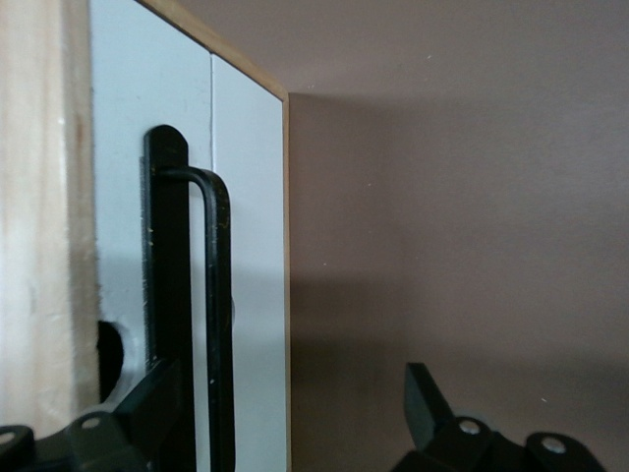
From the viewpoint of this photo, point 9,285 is 5.9 inches away.
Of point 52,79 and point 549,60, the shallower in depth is point 52,79.
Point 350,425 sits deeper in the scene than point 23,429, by 8.8 inches.
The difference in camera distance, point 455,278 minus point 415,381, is 6.3 inches.
